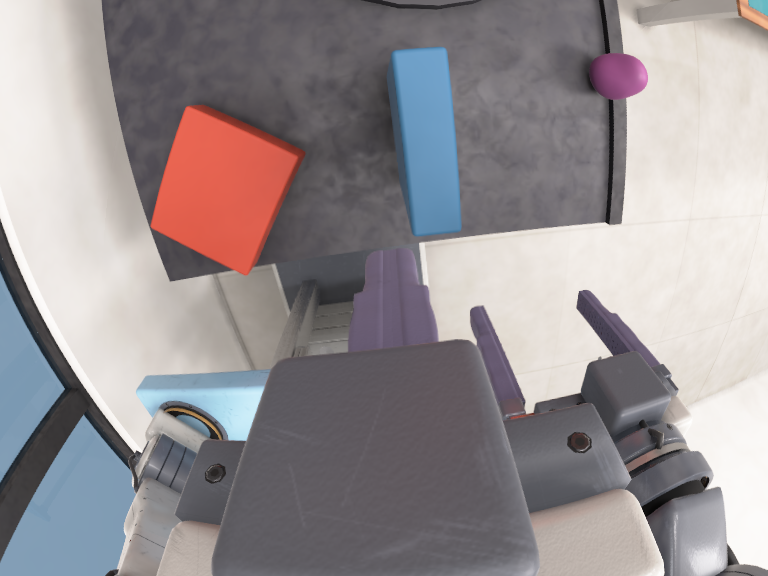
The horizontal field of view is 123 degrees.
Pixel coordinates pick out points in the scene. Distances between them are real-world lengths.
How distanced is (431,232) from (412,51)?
17.2 centimetres

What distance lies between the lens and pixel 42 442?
0.547m

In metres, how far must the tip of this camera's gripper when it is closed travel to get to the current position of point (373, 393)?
0.128

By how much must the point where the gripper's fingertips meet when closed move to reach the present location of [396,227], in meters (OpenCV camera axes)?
(0.017, -0.090, 0.424)

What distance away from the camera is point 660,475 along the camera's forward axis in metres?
0.094

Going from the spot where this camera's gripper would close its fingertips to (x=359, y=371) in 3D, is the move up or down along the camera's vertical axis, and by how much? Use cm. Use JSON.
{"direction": "down", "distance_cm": 2.2}

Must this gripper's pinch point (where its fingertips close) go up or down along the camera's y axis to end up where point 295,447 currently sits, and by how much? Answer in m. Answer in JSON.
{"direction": "down", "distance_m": 0.028}

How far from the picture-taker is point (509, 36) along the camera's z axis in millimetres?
436

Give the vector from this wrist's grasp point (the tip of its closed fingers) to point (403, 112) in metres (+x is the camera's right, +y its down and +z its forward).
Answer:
(0.014, -0.144, 0.121)

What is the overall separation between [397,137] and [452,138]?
107 millimetres

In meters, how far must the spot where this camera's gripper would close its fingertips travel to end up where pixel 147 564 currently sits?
0.316

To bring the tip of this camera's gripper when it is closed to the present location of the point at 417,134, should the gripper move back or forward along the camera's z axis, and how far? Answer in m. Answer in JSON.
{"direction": "forward", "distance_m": 0.130}

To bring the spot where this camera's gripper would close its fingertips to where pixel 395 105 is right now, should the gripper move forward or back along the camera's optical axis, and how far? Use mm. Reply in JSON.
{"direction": "forward", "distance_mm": 155}

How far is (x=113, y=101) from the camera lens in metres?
0.842

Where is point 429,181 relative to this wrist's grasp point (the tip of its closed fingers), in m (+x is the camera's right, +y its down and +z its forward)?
(0.038, -0.088, 0.152)

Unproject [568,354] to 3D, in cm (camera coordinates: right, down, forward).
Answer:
(101.5, 36.6, 177.2)

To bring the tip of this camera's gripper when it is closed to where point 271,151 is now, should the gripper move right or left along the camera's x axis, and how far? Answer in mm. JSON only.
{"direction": "left", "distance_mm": 164}

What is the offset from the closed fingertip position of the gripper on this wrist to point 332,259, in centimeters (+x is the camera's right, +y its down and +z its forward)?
(-18.5, -9.0, 108.2)

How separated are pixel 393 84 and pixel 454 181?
0.110 metres

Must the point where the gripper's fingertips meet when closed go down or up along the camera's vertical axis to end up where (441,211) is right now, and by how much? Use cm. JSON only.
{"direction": "up", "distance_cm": 6.2}
